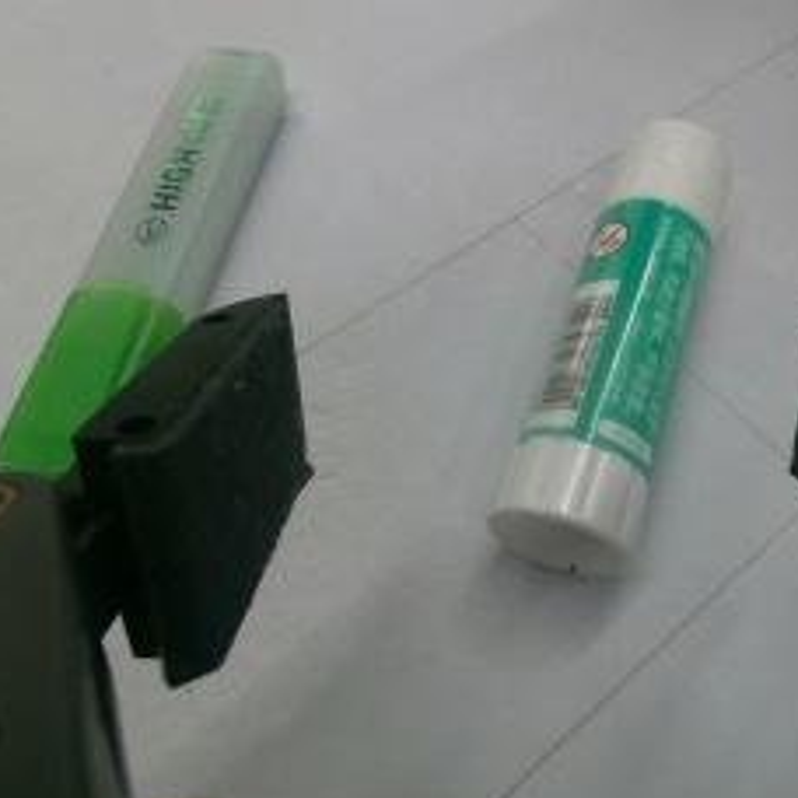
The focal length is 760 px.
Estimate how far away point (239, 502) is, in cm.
8.7
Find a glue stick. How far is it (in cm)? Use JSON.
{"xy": [575, 488], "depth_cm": 12.1}
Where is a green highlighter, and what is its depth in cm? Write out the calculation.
Position in the image: (138, 299)
Edge pixels: (99, 245), (205, 299)
Size in pixels = √((205 − 99)² + (299 − 245)²) = 119 px
Actual size ≈ 2.3 cm
Depth = focal length × actual size / size in pixels = 760 × 2.3 / 119 = 14.7 cm
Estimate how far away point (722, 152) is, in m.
0.162
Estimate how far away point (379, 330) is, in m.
0.164
